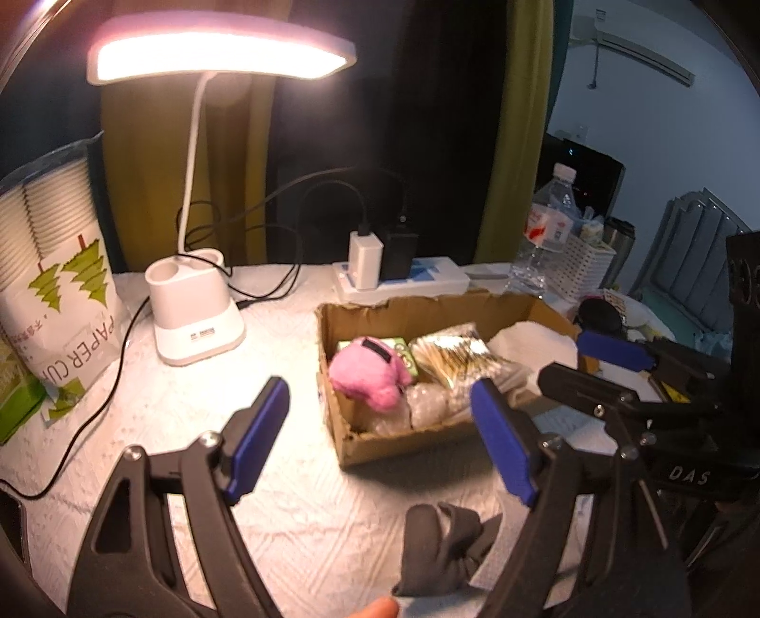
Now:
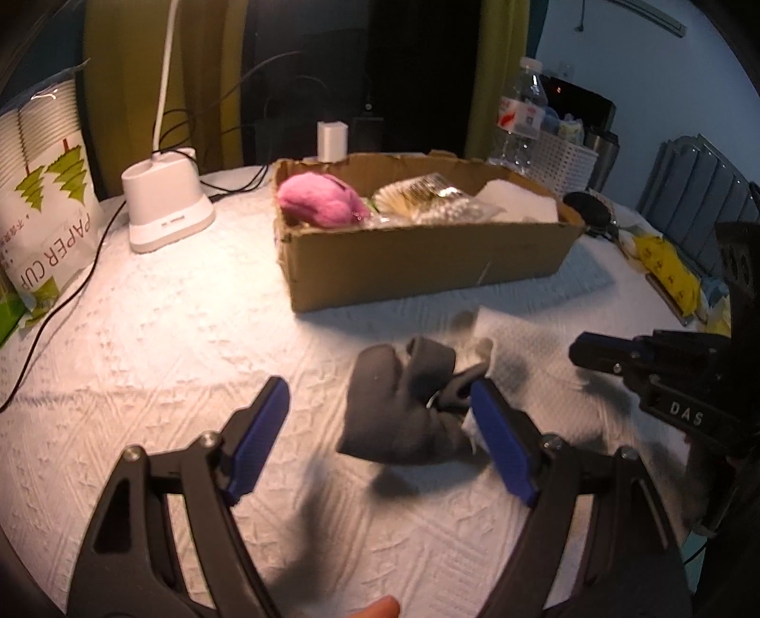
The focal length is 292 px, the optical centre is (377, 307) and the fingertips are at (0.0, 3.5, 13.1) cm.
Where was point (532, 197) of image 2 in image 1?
[555, 338]
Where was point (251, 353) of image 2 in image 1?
[305, 504]
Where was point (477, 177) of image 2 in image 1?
[505, 308]
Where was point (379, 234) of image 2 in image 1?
[429, 433]
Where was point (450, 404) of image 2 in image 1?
[473, 558]
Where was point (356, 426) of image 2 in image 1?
[409, 582]
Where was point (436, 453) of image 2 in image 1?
[462, 587]
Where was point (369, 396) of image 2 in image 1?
[419, 562]
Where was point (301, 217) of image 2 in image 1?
[354, 398]
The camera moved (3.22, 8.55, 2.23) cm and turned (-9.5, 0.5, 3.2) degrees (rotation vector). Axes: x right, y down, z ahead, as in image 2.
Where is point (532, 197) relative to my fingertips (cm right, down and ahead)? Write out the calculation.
Same point in image 1: (555, 338)
Lens distortion: too large to triangulate
Estimated depth ≈ 22.5 cm
Right of the camera ≈ 14.1 cm
Down from the camera ≈ -10.0 cm
From the fingertips = (right, down, depth) - fingertips = (14.1, -10.0, 22.5) - (0.0, 3.5, 13.1) = (14.1, -13.5, 9.4) cm
Between the fingers? no
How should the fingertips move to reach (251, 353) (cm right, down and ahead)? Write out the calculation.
Same point in image 1: (305, 504)
Lens distortion: too large to triangulate
Estimated depth ≈ 16.7 cm
Right of the camera ≈ -7.8 cm
Down from the camera ≈ 2.9 cm
From the fingertips = (right, down, depth) - fingertips = (-7.8, 2.9, 16.7) - (0.0, 3.5, 13.1) = (-7.8, -0.6, 3.6) cm
Between the fingers? no
